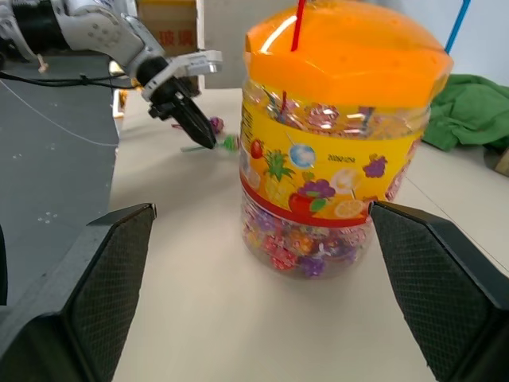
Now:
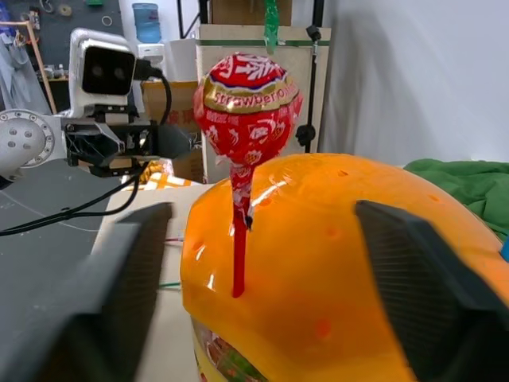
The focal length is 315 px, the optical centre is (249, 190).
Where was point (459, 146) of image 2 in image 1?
hidden
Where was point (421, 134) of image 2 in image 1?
hidden
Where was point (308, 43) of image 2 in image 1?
out of view
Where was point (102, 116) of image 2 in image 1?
out of view
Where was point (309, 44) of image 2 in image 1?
out of view
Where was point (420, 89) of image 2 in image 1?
[412, 14]
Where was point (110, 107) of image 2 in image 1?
out of view
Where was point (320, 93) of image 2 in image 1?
hidden
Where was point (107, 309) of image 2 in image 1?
on the gripper
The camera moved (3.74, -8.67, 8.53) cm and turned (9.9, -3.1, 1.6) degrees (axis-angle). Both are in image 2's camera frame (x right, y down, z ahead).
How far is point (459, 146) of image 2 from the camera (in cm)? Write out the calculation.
Match in image 1: hidden, so can't triangulate
Depth by eye ≈ 78.7 cm
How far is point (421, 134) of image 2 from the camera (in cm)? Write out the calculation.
Match in image 1: hidden, so can't triangulate
Depth by eye ≈ 91.9 cm
